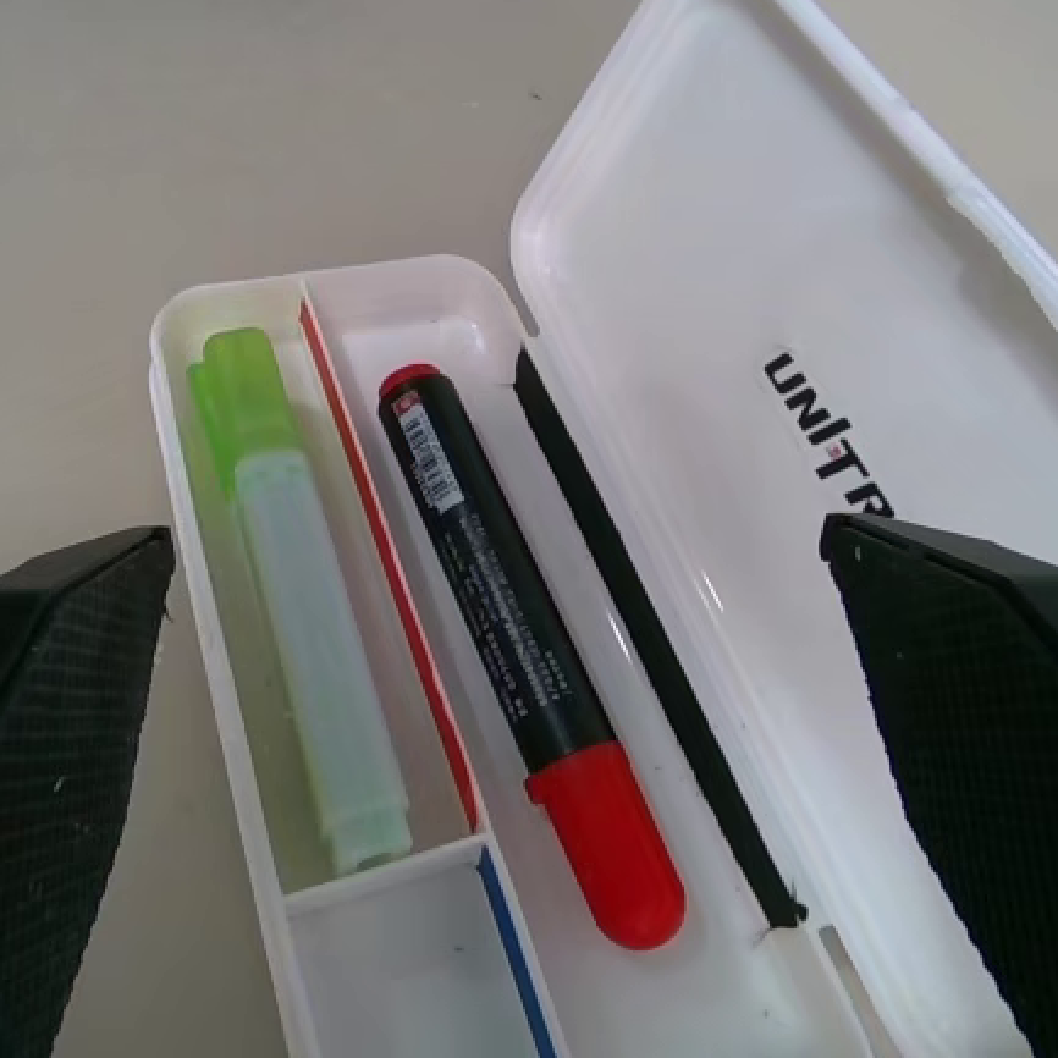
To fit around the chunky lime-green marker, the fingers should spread 1.5 centimetres.
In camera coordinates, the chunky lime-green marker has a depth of 20.1 centimetres.
